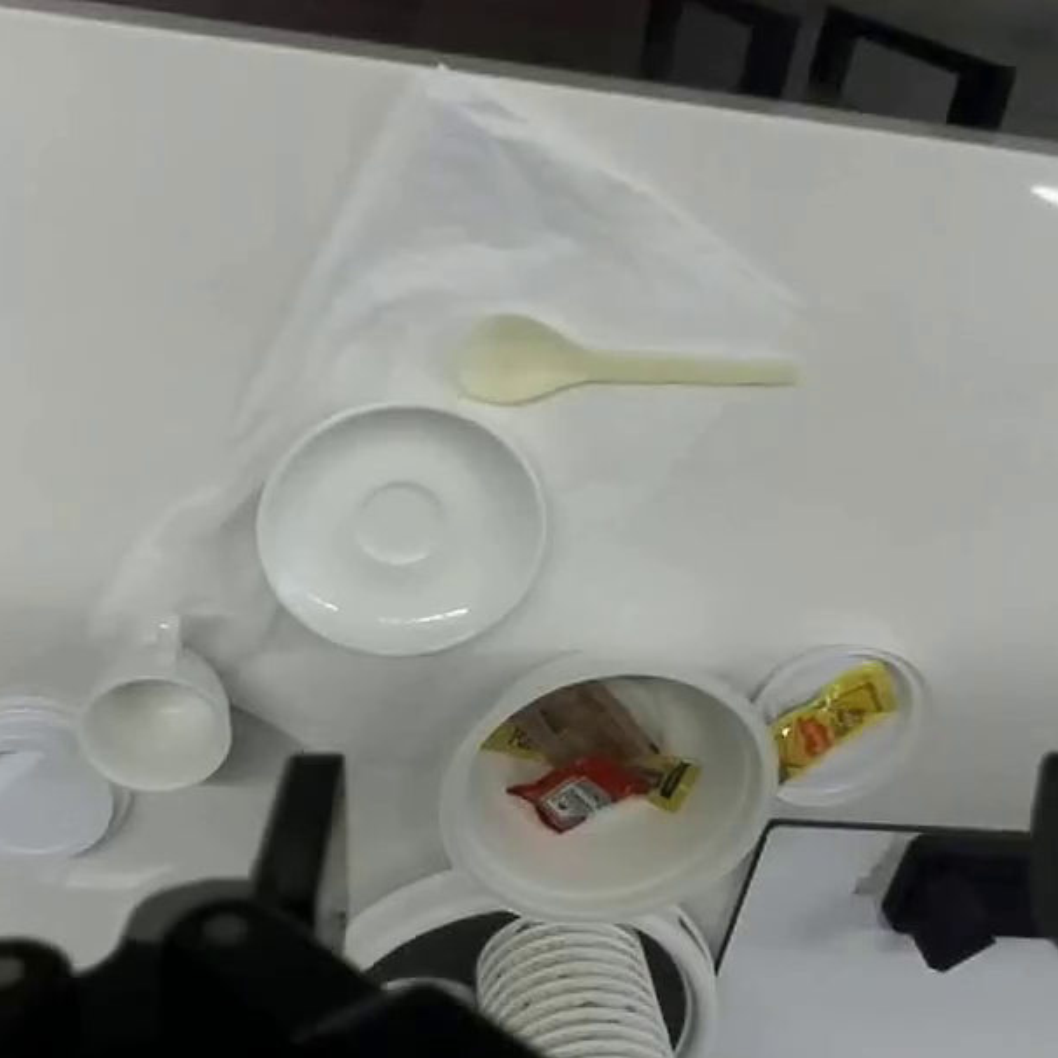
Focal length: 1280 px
[INFO] range to the spoon (inches): 20.0
[INFO] estimated width of the shallow white plate at <400, 508> (inches): 4.7
[INFO] estimated 3D distance, the shallow white plate at <400, 508> to the spoon at <524, 360> (inches): 3.1
